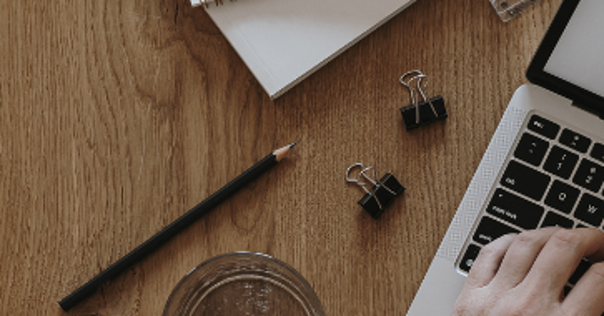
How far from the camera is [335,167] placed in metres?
0.77

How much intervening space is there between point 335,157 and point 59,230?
262mm

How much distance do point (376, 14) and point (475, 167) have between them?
165 millimetres

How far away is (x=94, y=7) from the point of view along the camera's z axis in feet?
2.60

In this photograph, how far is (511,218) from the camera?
28.6 inches

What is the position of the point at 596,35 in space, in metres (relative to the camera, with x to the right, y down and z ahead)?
(0.23, -0.09, 0.66)

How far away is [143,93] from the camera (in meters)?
0.79

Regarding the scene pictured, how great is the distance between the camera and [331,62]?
784 mm

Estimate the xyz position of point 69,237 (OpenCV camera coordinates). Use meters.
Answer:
(-0.21, 0.07, 0.77)

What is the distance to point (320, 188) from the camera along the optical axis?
2.52ft

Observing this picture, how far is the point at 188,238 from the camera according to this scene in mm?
767

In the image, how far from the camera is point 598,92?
0.71 m

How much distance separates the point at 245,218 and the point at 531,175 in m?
0.26

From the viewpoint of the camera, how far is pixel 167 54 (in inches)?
31.1

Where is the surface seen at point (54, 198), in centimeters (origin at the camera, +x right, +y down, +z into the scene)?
(-23, 4, 77)

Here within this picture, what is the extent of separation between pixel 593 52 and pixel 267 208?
31cm

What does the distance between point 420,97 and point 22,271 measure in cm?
40

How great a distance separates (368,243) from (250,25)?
0.74 ft
